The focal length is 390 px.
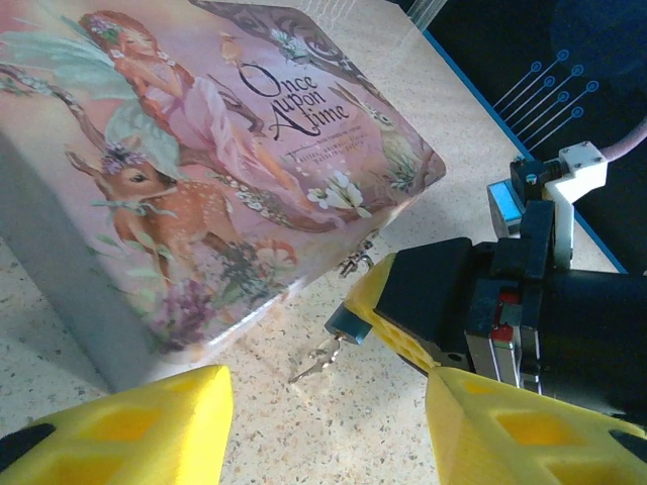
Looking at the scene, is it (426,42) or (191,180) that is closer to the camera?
(191,180)

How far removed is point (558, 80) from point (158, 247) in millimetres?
768

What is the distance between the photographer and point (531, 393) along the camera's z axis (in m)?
0.07

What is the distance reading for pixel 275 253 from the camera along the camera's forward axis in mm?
162

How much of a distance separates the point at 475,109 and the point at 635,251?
35.1cm

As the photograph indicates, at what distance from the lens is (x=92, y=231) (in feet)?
0.42

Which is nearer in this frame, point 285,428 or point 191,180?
point 191,180

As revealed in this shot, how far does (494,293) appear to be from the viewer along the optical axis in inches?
5.58

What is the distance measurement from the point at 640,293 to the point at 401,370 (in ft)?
0.54

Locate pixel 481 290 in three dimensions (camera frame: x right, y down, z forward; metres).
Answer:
(0.058, 0.018, 0.145)

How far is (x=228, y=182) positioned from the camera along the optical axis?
171mm

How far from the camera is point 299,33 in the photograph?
0.942 feet

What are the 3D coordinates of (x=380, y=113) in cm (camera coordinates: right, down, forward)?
(4.1, -9.3, 28.3)

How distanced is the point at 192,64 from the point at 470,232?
33.4cm

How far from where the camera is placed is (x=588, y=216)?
26.77 inches

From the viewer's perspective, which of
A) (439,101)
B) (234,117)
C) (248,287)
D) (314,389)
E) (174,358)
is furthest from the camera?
(439,101)

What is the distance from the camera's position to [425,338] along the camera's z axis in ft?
0.53

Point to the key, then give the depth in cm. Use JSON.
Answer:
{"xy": [318, 365], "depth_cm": 23.7}
